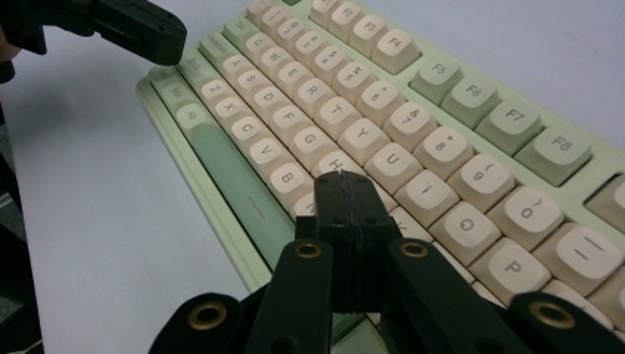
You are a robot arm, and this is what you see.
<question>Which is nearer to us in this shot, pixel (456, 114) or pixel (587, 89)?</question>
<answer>Pixel (456, 114).</answer>
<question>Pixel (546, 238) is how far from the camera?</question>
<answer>10.7 cm.</answer>
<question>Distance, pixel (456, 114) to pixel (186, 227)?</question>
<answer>14.3 cm.</answer>
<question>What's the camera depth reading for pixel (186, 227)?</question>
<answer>16.9 cm.</answer>
